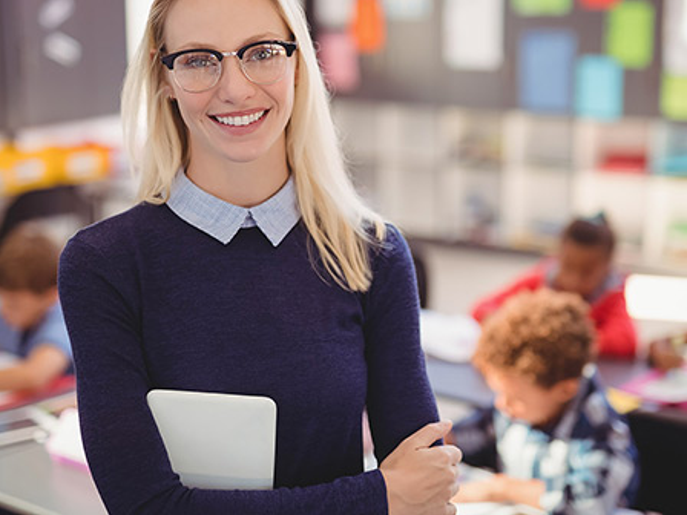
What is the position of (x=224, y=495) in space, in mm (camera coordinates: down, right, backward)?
(291, -145, -1450)

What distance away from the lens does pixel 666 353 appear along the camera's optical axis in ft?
11.3

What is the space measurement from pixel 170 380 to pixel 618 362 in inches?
92.2

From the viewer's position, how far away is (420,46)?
7.26m

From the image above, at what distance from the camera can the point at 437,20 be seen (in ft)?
23.5

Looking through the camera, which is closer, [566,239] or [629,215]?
[566,239]

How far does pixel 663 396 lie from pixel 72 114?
4.25 metres

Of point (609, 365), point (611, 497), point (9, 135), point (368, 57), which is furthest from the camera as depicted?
point (368, 57)

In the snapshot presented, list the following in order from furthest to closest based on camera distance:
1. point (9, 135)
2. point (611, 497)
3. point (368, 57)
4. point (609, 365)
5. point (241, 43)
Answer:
point (368, 57) > point (9, 135) > point (609, 365) > point (611, 497) > point (241, 43)

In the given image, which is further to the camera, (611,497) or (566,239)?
(566,239)

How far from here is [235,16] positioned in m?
1.44

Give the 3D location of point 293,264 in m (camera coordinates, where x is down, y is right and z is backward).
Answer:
(0.01, -0.06, -1.51)

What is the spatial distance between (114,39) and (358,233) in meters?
5.44

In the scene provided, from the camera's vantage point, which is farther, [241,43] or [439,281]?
[439,281]

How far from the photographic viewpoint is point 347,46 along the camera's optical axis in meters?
7.59

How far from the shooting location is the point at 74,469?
2.62m

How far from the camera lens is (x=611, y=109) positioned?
21.7ft

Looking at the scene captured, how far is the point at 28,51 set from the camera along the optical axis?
626 cm

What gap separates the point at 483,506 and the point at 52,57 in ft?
15.3

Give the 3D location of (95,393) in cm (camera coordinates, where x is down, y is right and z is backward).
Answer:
(16, -30, -142)

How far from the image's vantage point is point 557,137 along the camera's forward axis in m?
7.14

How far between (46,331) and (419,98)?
4.35 m

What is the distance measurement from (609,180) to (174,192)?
559cm
